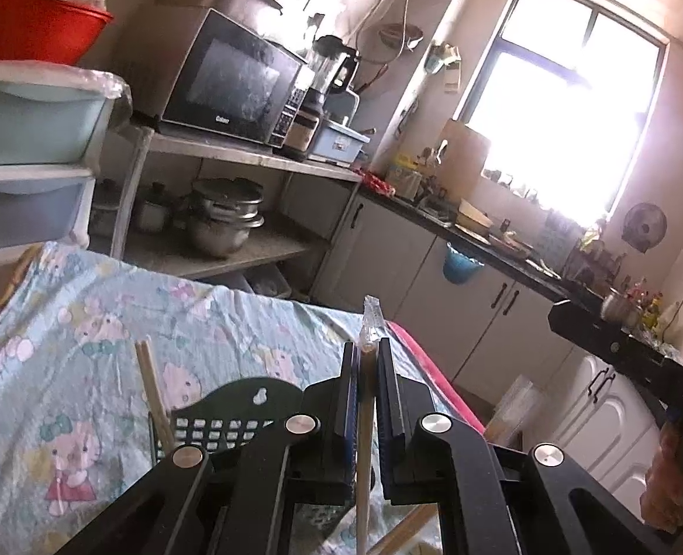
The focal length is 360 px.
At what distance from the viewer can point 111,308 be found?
0.46m

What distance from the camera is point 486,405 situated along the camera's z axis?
1589 mm

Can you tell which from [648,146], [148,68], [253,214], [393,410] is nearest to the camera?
[393,410]

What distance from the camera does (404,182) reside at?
71.94 inches

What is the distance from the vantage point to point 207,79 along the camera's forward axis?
2.151 ft

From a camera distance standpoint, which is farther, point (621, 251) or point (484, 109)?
point (484, 109)

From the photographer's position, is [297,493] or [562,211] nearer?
[297,493]

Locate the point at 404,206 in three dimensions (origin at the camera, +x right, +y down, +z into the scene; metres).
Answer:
(0.282, -0.322, 1.593)

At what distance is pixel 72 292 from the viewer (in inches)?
16.97

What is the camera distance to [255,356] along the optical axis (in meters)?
0.53

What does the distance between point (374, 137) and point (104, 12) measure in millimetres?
1593

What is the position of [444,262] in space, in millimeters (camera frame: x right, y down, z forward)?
(454, -67, 1549)

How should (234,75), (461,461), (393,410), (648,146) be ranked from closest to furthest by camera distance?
(461,461), (393,410), (234,75), (648,146)

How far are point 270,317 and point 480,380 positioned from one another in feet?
4.25

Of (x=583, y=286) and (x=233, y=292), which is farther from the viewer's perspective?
(x=583, y=286)

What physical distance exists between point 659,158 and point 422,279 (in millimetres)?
1711

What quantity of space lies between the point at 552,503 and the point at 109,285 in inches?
24.13

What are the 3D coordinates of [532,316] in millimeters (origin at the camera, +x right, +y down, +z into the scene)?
(841, 175, 1434)

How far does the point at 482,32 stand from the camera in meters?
1.74

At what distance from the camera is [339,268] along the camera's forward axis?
175.9 cm

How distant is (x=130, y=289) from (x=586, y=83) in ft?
8.27

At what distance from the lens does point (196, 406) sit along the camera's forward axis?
243mm

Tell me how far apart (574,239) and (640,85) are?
1.21m
